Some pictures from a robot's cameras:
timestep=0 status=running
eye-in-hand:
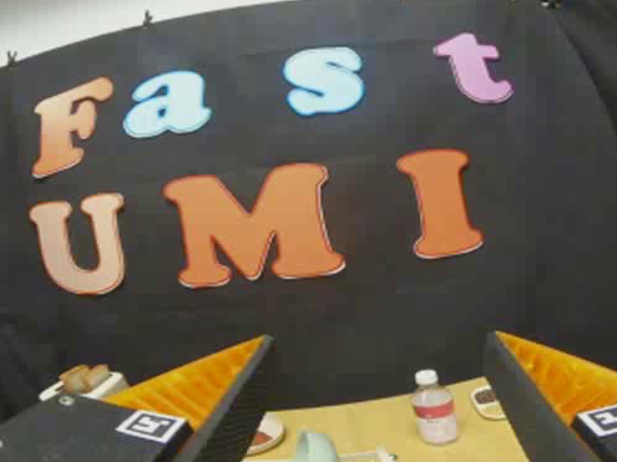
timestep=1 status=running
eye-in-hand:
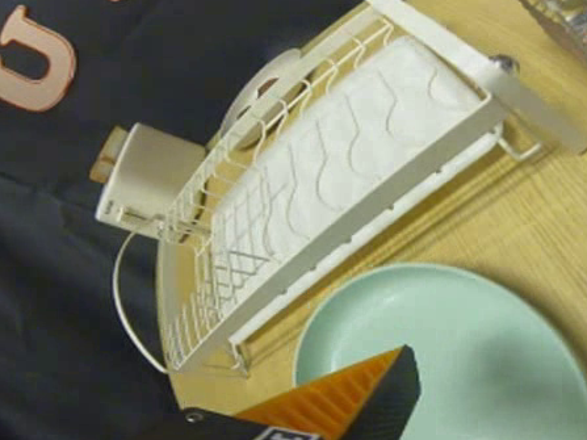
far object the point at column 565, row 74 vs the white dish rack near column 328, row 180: white dish rack near column 328, row 180
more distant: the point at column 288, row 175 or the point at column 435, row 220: point at column 288, row 175
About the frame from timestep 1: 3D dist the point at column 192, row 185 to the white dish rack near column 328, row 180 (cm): 20.8
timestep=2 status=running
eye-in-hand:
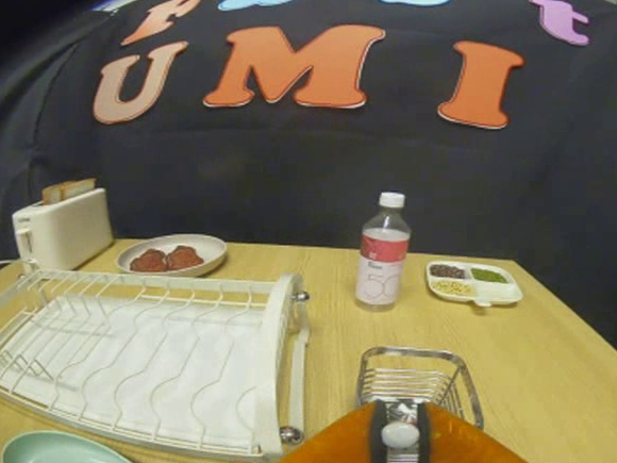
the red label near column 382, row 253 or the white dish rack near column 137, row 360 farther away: red label
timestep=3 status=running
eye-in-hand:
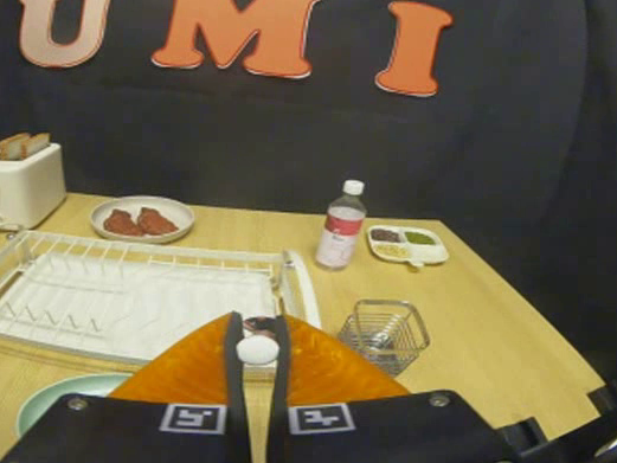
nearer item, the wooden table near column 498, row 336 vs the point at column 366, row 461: point at column 366, row 461
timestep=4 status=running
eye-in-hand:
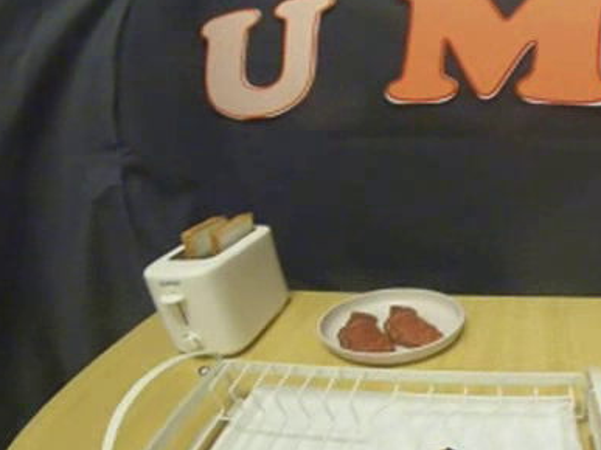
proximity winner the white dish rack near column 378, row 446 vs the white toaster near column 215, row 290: white dish rack
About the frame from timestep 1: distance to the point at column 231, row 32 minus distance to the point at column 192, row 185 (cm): 25.6
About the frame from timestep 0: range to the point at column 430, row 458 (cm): 52.7
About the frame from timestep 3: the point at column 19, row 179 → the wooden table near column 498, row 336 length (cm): 83.5
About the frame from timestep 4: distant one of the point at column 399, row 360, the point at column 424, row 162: point at column 424, row 162
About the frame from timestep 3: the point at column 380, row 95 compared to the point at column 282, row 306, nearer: point at column 282, row 306
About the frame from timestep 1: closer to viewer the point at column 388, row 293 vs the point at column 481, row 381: point at column 481, row 381
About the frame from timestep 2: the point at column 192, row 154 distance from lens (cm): 78.6
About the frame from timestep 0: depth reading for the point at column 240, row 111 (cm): 88.6
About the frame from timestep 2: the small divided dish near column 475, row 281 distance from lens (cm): 50.5
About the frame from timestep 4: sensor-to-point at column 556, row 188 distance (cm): 72.7
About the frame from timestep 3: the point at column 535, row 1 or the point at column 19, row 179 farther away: point at column 535, row 1
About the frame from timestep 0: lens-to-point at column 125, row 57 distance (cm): 92.0
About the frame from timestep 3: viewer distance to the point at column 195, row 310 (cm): 49.9
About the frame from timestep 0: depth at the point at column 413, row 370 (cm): 81.6
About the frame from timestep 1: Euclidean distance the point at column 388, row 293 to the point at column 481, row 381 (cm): 8.9
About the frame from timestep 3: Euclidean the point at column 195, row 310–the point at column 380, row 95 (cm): 67.2
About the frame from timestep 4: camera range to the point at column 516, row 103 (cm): 72.3
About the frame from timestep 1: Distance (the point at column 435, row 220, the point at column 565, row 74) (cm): 14.5
